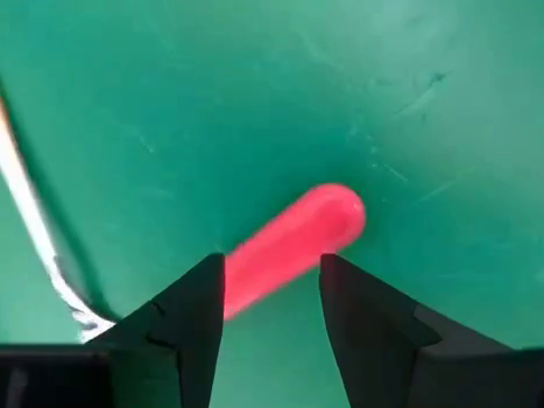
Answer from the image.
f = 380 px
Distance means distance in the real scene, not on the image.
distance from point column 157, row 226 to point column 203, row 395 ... 0.070 metres
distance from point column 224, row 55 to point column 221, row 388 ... 0.119 metres
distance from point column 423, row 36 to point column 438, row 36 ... 0.004 metres
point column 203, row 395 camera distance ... 0.075 metres
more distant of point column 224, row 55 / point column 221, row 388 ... Point column 221, row 388
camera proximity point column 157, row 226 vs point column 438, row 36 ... Point column 438, row 36
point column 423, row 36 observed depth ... 0.108 metres
